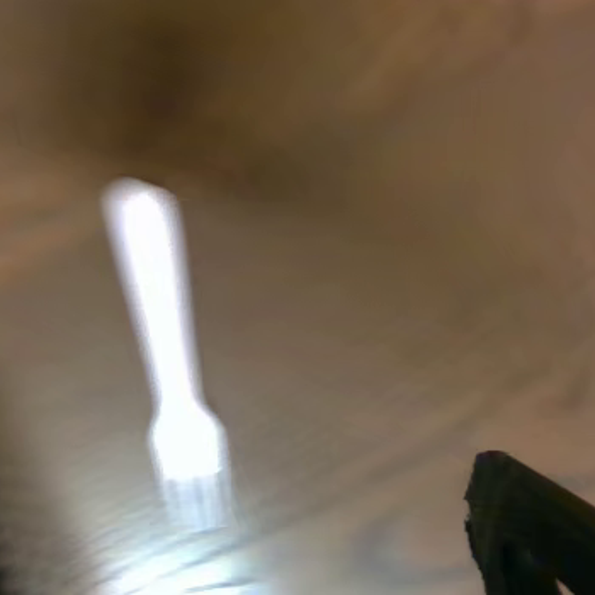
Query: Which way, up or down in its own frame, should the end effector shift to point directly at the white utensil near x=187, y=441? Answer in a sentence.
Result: In the gripper's own frame, pointing straight at the white utensil near x=187, y=441 requires the gripper to move down.
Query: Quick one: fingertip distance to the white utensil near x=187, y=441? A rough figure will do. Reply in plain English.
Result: Straight-line range from the fingertips to the white utensil: 17 cm.
